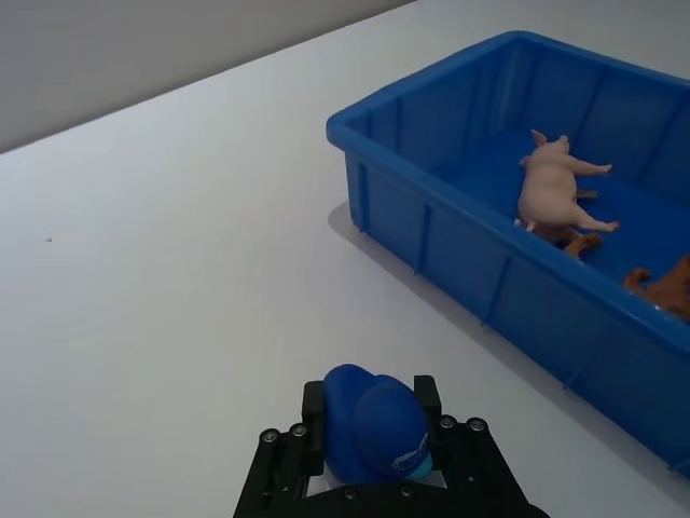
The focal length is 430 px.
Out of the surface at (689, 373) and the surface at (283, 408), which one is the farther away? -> surface at (283, 408)
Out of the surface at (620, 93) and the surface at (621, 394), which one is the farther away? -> surface at (620, 93)
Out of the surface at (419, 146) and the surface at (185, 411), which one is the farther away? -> surface at (419, 146)
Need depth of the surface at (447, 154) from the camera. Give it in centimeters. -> 30.4
